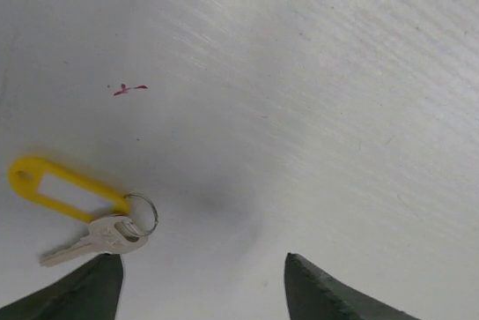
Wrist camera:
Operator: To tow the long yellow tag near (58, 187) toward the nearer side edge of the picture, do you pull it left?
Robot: Yes
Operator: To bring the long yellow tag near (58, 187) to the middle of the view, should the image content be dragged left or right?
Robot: Right
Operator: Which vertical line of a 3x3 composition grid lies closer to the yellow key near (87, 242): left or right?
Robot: Left
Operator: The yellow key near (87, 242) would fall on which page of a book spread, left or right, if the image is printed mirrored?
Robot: Right
